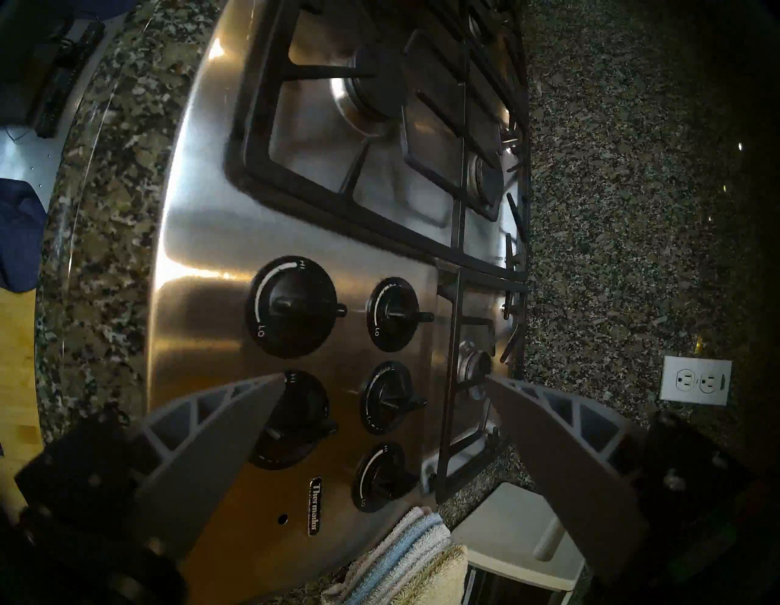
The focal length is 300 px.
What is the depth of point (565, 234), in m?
0.509
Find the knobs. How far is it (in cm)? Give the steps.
Position in the image: (295, 313)
Endpoints: (259, 346), (322, 268)
Apparent span = sqrt((322 - 259)^2 + (346 - 268)^2) = 100 px
True span ≈ 6.7 cm
Depth = focal length * true span / apparent span = 300 * 6.7 / 100 = 20.1 cm
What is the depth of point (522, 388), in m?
0.090
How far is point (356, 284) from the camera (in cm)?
23.7
